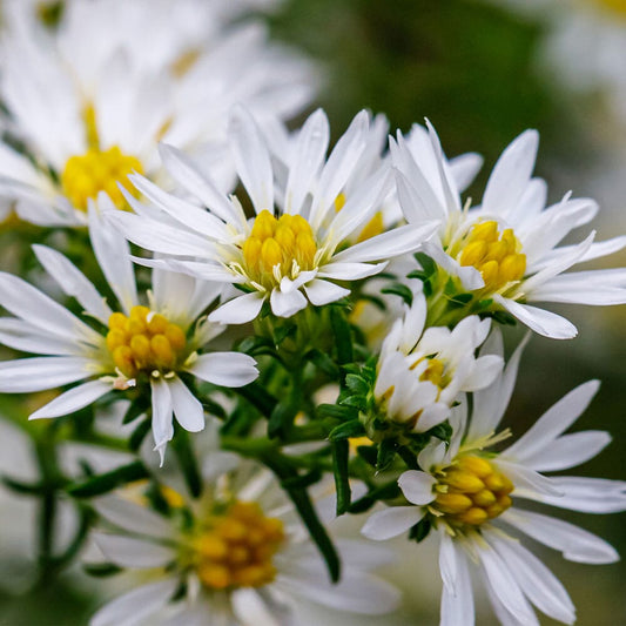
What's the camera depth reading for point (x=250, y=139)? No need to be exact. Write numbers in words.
Sixty-nine millimetres.
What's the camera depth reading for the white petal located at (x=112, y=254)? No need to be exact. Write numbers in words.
Sixty-nine millimetres.
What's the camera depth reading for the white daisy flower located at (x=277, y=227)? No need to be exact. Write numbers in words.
Sixty-six millimetres.
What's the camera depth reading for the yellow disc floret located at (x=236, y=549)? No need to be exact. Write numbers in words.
Seventy-seven millimetres.
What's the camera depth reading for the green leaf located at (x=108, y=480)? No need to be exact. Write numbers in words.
Seventy millimetres.
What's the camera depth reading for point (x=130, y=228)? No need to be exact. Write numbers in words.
Sixty-four millimetres.
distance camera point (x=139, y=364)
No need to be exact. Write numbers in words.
Sixty-seven millimetres.
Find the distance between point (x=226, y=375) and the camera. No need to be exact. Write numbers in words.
Sixty-three millimetres.
